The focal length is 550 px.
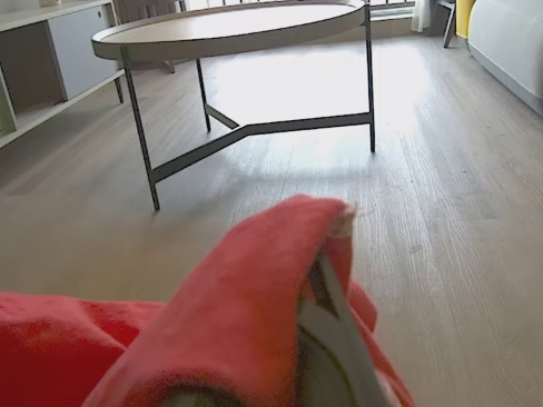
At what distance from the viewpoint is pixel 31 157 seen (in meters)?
2.043

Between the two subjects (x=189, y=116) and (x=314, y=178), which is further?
(x=189, y=116)

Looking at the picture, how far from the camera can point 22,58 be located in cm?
199.0

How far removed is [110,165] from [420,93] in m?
1.194

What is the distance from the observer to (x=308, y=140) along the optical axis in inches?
71.52

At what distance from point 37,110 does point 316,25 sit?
119.0 centimetres

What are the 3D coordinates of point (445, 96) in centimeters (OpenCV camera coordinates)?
(66.1, -40.7, 205.2)

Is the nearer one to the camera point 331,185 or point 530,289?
point 530,289

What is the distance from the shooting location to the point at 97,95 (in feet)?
9.175

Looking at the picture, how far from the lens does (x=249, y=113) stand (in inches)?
83.37

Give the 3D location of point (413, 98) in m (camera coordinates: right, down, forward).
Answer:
(0.545, -0.404, 2.077)

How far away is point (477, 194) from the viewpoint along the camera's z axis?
1333mm

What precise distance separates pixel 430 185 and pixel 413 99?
0.739m

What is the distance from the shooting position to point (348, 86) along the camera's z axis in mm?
2320

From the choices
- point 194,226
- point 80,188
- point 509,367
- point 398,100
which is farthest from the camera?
point 398,100

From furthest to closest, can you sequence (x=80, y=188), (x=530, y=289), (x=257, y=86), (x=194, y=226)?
(x=257, y=86), (x=80, y=188), (x=194, y=226), (x=530, y=289)

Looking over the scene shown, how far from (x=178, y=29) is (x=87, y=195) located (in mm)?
578

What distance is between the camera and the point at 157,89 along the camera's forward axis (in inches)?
109.89

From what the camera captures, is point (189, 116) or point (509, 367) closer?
point (509, 367)

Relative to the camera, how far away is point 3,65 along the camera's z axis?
200.3 cm

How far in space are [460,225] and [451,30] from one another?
225.4 cm

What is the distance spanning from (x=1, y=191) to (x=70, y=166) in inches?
9.24

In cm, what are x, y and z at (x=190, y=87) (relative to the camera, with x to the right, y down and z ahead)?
(-40.5, -58.7, 273.3)
